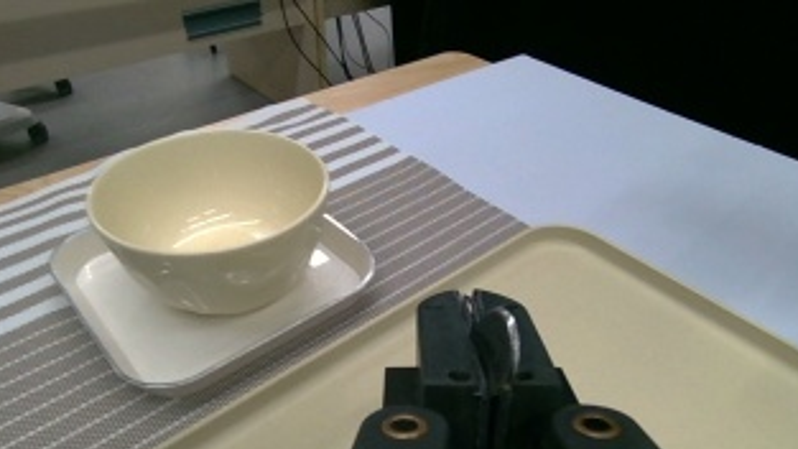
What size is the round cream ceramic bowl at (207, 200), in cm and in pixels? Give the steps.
Real span ≈ 10.9 cm
Opposite edges: (90, 221), (319, 221)
Span in pixels = 319 − 90 = 229 px
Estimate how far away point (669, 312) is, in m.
0.326
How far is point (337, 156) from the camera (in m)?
0.447
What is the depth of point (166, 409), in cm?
26.5
